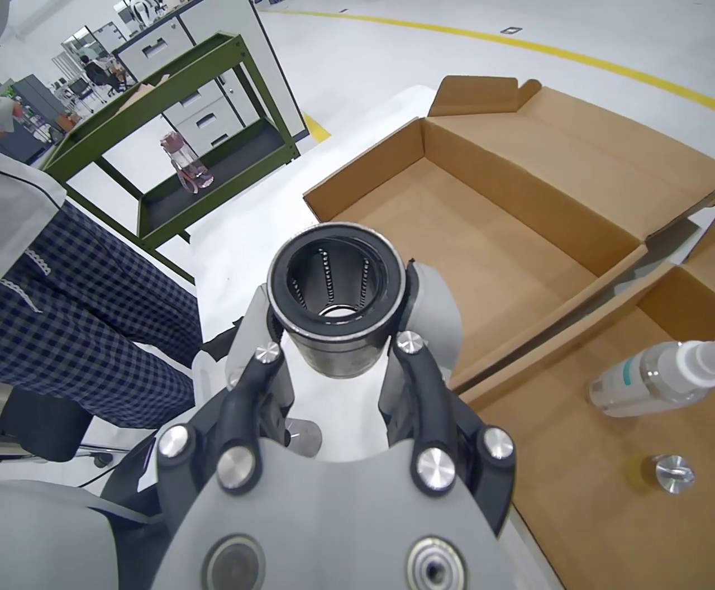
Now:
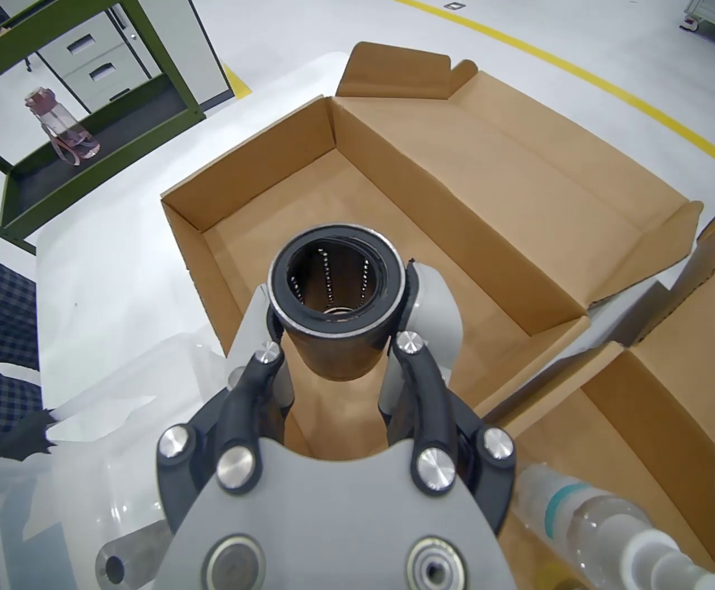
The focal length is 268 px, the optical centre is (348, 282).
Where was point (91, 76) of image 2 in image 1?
[197, 124]
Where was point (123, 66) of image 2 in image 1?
[222, 115]
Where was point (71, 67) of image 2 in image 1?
[182, 117]
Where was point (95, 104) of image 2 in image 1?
[199, 147]
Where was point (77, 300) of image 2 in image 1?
[229, 277]
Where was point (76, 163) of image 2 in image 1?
[195, 191]
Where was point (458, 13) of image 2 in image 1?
[516, 37]
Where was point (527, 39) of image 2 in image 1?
[586, 52]
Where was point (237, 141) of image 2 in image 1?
[342, 160]
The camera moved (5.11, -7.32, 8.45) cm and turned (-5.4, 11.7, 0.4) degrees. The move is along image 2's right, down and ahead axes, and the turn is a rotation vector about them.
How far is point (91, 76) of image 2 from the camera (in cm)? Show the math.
Same point in image 1: (197, 124)
Lens distortion: too large to triangulate
Estimated depth ~ 120.9 cm
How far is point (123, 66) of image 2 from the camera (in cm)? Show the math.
Same point in image 1: (222, 115)
Lens distortion: too large to triangulate
Estimated depth ~ 125.2 cm
